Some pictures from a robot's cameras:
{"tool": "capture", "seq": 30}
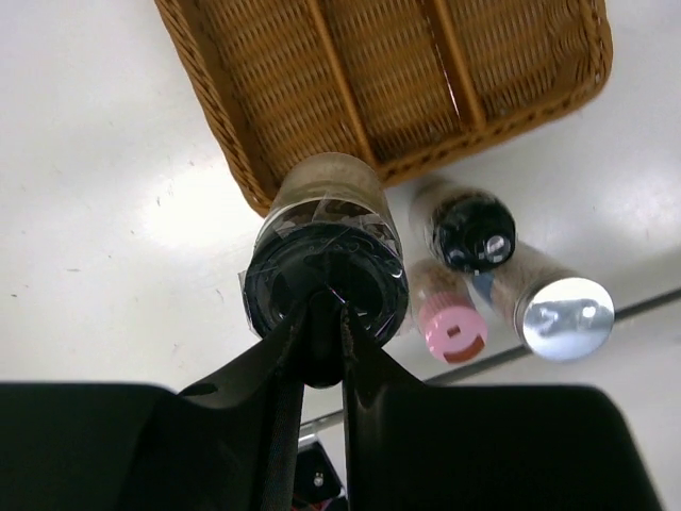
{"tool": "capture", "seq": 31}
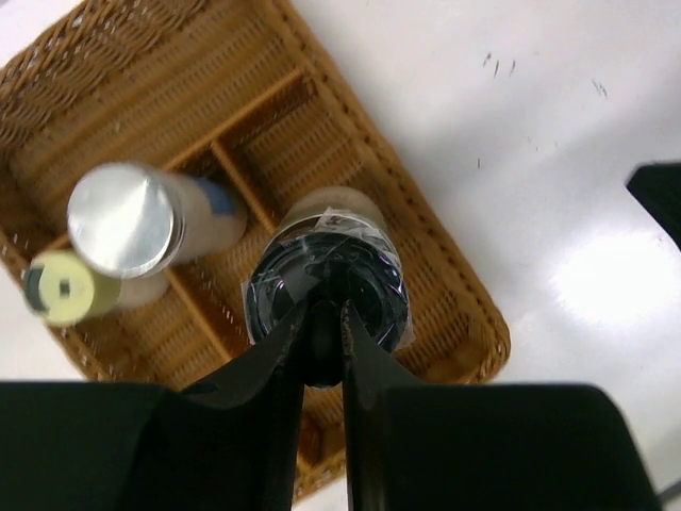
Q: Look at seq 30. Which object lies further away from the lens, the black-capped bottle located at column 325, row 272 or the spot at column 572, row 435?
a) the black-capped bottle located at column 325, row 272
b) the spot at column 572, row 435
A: a
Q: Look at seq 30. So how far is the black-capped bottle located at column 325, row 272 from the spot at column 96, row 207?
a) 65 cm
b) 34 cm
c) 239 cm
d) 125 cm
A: b
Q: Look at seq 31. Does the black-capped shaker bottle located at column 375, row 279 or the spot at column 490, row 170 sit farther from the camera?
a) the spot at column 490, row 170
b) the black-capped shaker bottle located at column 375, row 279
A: a
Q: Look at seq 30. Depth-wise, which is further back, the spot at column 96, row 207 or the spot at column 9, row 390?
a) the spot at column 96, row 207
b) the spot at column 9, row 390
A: a
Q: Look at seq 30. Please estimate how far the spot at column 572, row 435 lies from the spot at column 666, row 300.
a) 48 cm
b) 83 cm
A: a
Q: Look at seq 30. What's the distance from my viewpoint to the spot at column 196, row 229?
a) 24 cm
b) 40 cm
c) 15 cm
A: b
